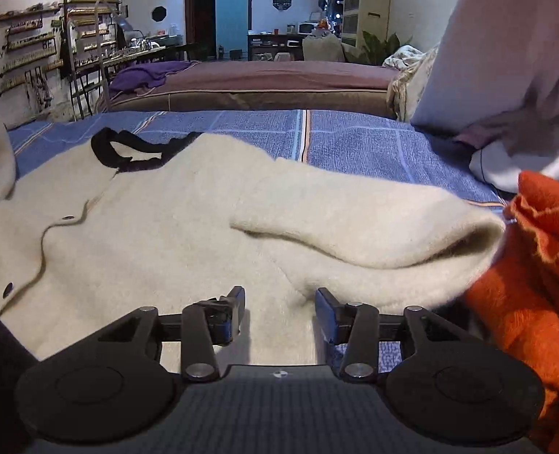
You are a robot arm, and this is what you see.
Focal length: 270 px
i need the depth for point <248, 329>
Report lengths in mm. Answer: roughly 163 mm
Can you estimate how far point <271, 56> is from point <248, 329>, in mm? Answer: roughly 4472 mm
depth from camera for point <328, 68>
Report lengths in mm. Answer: roughly 988 mm
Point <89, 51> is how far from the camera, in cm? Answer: roughly 254.5 cm
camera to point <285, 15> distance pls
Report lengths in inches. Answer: roughly 137.2 in
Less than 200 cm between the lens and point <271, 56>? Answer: no
